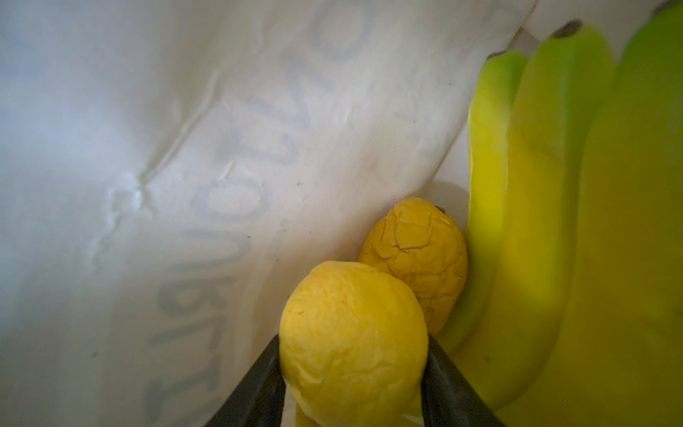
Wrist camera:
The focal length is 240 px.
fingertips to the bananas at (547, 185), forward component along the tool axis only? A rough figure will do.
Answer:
1 cm
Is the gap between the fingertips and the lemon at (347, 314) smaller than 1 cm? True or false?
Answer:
false
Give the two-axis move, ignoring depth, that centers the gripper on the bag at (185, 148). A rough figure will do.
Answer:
4 cm to the left, 7 cm up
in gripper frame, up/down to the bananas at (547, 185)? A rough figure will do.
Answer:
6 cm up
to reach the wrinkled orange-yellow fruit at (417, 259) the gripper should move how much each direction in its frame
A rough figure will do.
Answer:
3 cm to the right, 3 cm up, 2 cm forward
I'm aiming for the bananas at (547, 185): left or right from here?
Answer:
right
